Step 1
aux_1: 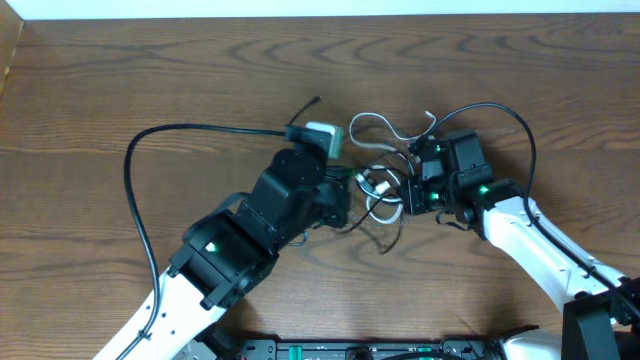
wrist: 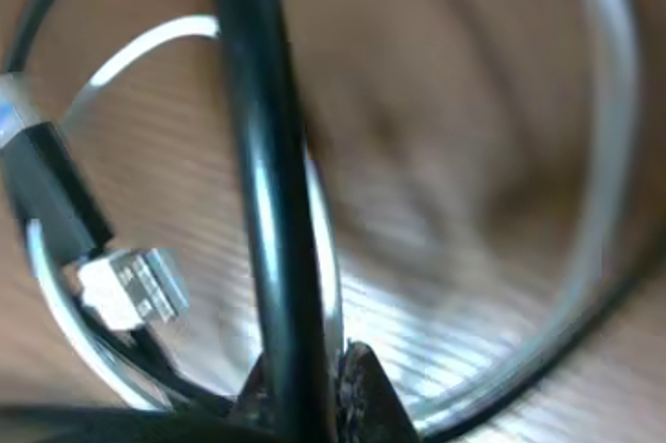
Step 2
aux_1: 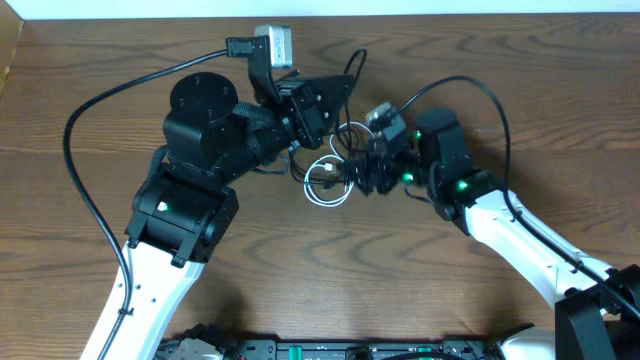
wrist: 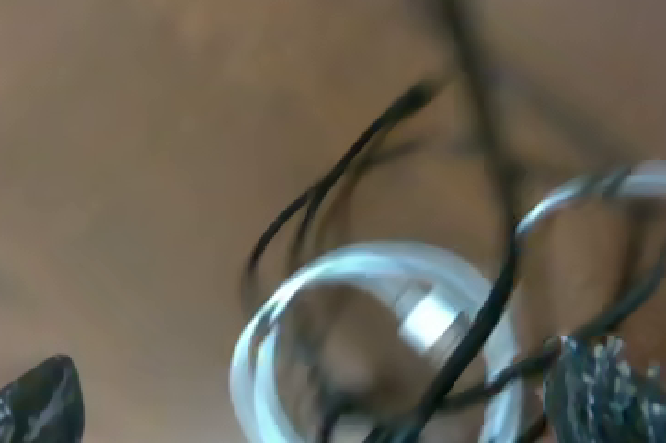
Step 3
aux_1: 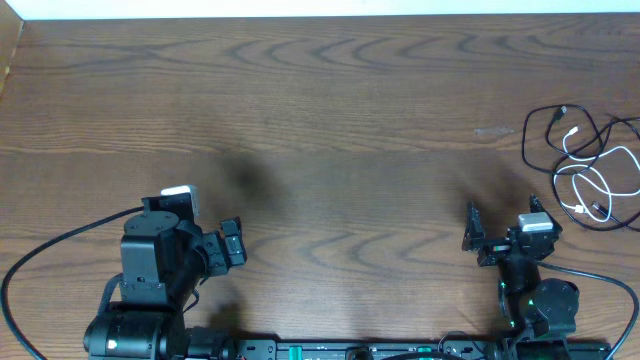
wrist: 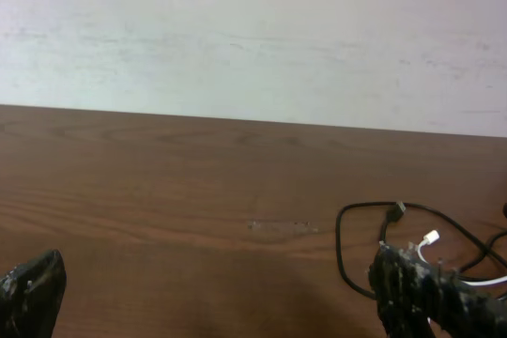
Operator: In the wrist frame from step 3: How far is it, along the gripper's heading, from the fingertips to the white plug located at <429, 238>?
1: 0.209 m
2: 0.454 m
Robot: 1
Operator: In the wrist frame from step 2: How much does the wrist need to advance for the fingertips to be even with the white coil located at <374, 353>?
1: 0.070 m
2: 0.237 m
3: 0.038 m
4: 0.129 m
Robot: 4
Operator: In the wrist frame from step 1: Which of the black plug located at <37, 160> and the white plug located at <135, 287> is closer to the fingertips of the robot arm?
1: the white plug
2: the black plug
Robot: 1
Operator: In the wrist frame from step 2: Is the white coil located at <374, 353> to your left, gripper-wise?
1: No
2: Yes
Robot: 1
